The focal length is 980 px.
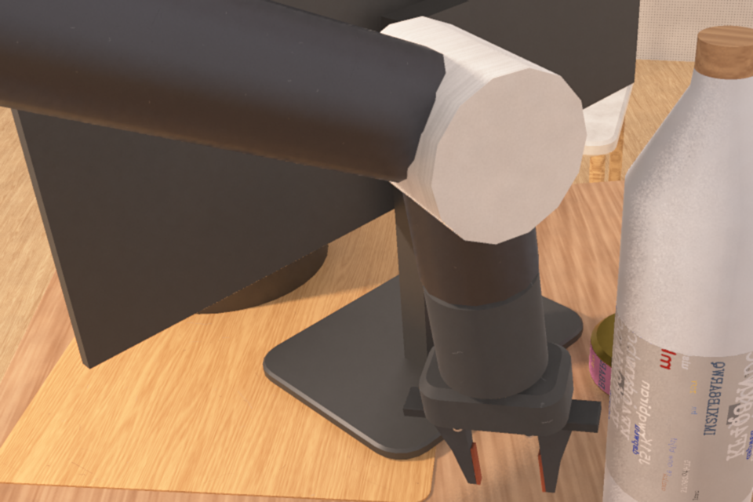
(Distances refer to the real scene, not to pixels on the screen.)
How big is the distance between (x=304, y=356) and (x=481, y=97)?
46.1 centimetres

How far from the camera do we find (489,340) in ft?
1.363

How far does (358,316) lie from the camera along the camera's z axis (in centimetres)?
81.0

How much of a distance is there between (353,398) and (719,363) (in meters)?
0.293

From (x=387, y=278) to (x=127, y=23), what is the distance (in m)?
0.605

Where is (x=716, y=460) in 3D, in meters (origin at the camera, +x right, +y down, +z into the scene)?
(0.188, 0.116, 0.543)

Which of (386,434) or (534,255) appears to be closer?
(534,255)

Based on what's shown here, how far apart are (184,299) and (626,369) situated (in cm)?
26.0

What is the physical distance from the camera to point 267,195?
1.987ft

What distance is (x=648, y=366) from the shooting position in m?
0.527

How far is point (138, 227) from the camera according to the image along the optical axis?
546 millimetres

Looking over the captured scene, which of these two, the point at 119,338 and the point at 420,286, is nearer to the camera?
the point at 119,338

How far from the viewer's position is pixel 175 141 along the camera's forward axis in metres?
0.544

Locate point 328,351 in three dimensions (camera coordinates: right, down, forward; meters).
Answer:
(-0.038, 0.079, 0.772)

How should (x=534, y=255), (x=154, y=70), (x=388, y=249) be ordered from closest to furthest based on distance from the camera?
(x=154, y=70) → (x=534, y=255) → (x=388, y=249)

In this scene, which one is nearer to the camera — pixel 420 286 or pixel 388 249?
pixel 420 286

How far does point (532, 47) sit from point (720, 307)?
1.030 ft

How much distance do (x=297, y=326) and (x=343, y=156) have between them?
492 mm

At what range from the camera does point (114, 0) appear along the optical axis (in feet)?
0.926

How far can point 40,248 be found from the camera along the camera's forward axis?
251.9 cm

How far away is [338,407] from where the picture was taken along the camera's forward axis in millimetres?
713

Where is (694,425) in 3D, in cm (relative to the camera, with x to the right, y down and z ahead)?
(17.2, 9.4, 53.1)

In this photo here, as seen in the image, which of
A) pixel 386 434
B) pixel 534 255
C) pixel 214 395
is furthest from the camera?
pixel 214 395
